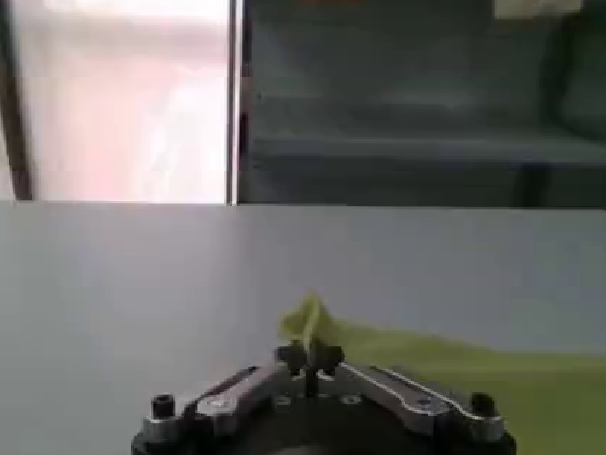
**Please compare the point near x=538, y=390 and the point at x=396, y=253 and say which is nearer to the camera.**
the point near x=538, y=390

**Looking at this photo, what's the depth of the point at x=53, y=229? Answer in meters.**
0.412 m

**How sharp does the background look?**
Soft and blurry.

**quick check: the point at x=329, y=41 or the point at x=510, y=185 closer to cam?**
the point at x=329, y=41

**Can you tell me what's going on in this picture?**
A robotic gripper is pinching a piece of yellow-green cloth over a plain grey surface, with a bright pane and dark shelf-like area behind.

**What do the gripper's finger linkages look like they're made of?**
They look like metal.

**What is the depth value of the point at x=477, y=280? Answer in meters.**
0.393 m

